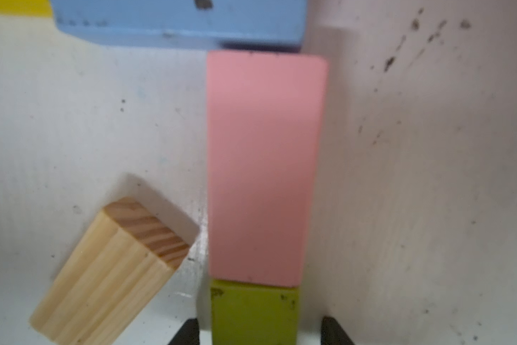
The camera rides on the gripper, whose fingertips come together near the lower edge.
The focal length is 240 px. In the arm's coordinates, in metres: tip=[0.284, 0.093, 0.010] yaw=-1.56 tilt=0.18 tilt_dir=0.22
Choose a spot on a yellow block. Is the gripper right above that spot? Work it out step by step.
Yellow block: pixel (29, 6)
Where the gripper would land: (257, 335)
Offset right in the picture ≈ -0.063 m
Offset up in the picture ≈ 0.103 m
Picture right, in the arm's axes = (cos(yaw), sin(yaw)) = (cos(-1.56), sin(-1.56)) = (0.011, -1.000)
Picture up, in the arm's axes = (-sin(yaw), cos(yaw)) = (1.000, 0.011)
Move = offset right × picture right + offset up × picture up = -0.063 × (0.011, -1.000) + 0.103 × (1.000, 0.011) = (0.102, 0.064) m
Target = tip + move = (0.284, 0.093) + (0.102, 0.064) = (0.386, 0.157) m
Distance to move = √(0.102² + 0.064²) = 0.120 m
Lined up (within 0.02 m)? 0.120 ≥ 0.02, so no
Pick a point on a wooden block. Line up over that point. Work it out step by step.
Wooden block: pixel (128, 254)
Where the gripper would land: (257, 335)
Offset right in the picture ≈ -0.044 m
Offset up in the picture ≈ 0.036 m
Picture right, in the arm's axes = (cos(yaw), sin(yaw)) = (cos(-1.56), sin(-1.56)) = (0.011, -1.000)
Picture up, in the arm's axes = (-sin(yaw), cos(yaw)) = (1.000, 0.011)
Move = offset right × picture right + offset up × picture up = -0.044 × (0.011, -1.000) + 0.036 × (1.000, 0.011) = (0.036, 0.044) m
Target = tip + move = (0.284, 0.093) + (0.036, 0.044) = (0.320, 0.137) m
Distance to move = √(0.036² + 0.044²) = 0.057 m
Lined up before moving (within 0.02 m)? 0.057 ≥ 0.02, so no
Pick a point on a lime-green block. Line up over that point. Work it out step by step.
Lime-green block: pixel (253, 311)
Where the gripper would land: (257, 335)
Offset right in the picture ≈ -0.002 m
Offset up in the picture ≈ 0.021 m
Picture right, in the arm's axes = (cos(yaw), sin(yaw)) = (cos(-1.56), sin(-1.56)) = (0.011, -1.000)
Picture up, in the arm's axes = (-sin(yaw), cos(yaw)) = (1.000, 0.011)
Move = offset right × picture right + offset up × picture up = -0.002 × (0.011, -1.000) + 0.021 × (1.000, 0.011) = (0.021, 0.002) m
Target = tip + move = (0.284, 0.093) + (0.021, 0.002) = (0.305, 0.095) m
Distance to move = √(0.021² + 0.002²) = 0.021 m
Lined up before moving (within 0.02 m)? 0.021 ≥ 0.02, so no
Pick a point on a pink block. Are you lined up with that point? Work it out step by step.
Pink block: pixel (265, 89)
Where the gripper would land: (257, 335)
Offset right in the picture ≈ 0.002 m
Offset up in the picture ≈ 0.083 m
Picture right, in the arm's axes = (cos(yaw), sin(yaw)) = (cos(-1.56), sin(-1.56)) = (0.011, -1.000)
Picture up, in the arm's axes = (-sin(yaw), cos(yaw)) = (1.000, 0.011)
Move = offset right × picture right + offset up × picture up = 0.002 × (0.011, -1.000) + 0.083 × (1.000, 0.011) = (0.083, -0.001) m
Target = tip + move = (0.284, 0.093) + (0.083, -0.001) = (0.367, 0.092) m
Distance to move = √(0.083² + (-0.001)²) = 0.083 m
Lined up (within 0.02 m)? 0.083 ≥ 0.02, so no
